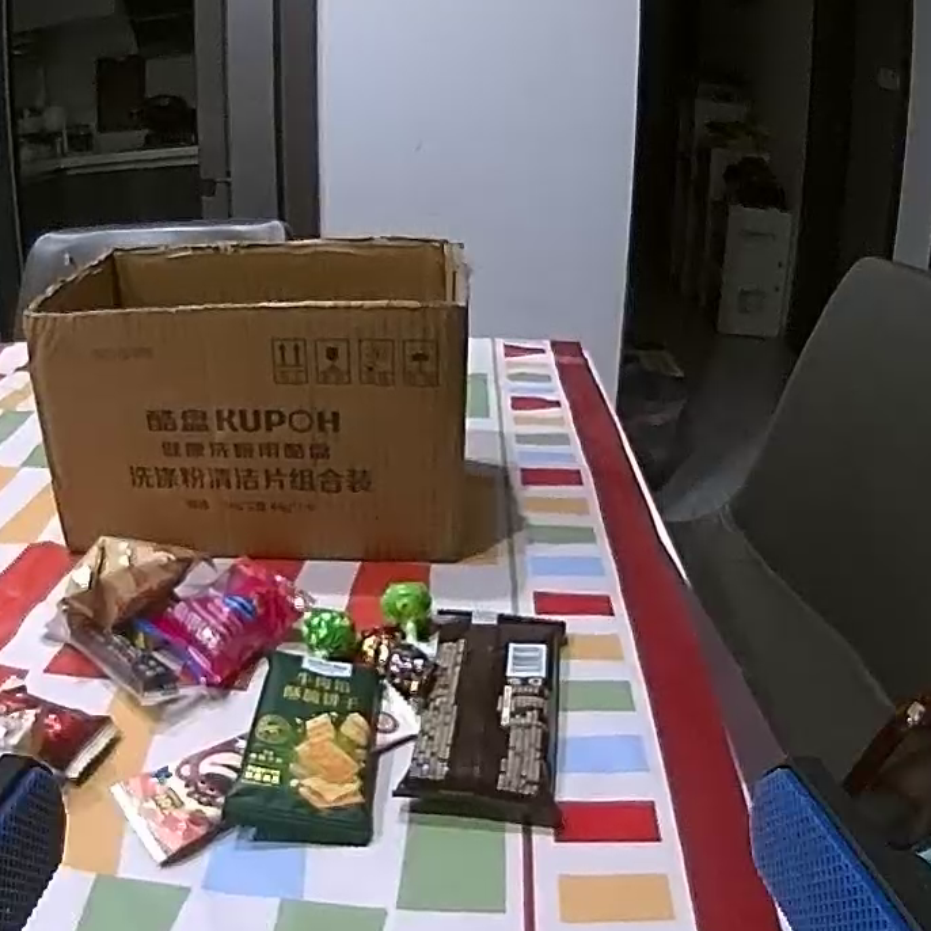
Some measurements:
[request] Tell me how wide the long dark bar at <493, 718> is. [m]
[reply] About 0.057 meters, judging by the image.
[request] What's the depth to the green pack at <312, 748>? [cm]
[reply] Roughly 31.0 centimeters from the viewpoint.
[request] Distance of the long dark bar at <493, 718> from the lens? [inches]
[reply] About 13.0 inches.
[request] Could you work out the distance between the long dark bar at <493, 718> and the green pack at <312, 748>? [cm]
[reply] Straight line: 7.4 centimeters.
